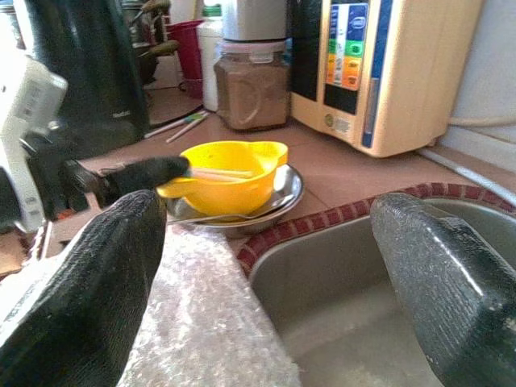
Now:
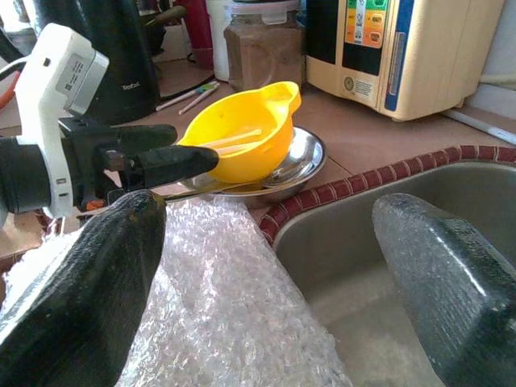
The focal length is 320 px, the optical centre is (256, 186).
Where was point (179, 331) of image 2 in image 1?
[152, 359]
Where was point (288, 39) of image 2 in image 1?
[274, 76]
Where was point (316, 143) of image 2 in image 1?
[295, 177]
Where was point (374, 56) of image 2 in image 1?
[351, 97]
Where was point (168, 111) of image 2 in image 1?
[156, 139]
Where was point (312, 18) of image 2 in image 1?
[296, 59]
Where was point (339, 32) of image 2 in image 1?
[320, 74]
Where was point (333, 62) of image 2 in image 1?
[315, 100]
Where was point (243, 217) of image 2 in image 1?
[221, 247]
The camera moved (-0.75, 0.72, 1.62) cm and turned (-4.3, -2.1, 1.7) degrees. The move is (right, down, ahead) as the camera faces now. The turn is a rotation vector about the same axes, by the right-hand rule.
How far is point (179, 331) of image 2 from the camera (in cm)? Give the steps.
Match in image 1: (152, 359)
Lens distortion: small
With the camera's turn undone = (152, 359) rotated by (4.3, 2.1, -1.7) degrees = (173, 330)
Disparity in x = 173 - 179 = -6 px, too small to triangulate
Depth ~ 17.6 cm
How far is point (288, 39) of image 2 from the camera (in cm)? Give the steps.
Match in image 1: (274, 76)
Lens distortion: small
With the camera's turn undone = (274, 76) rotated by (4.3, 2.1, -1.7) degrees = (283, 47)
Disparity in y = 47 - 39 = 8 px, too small to triangulate
Depth ~ 50.0 cm
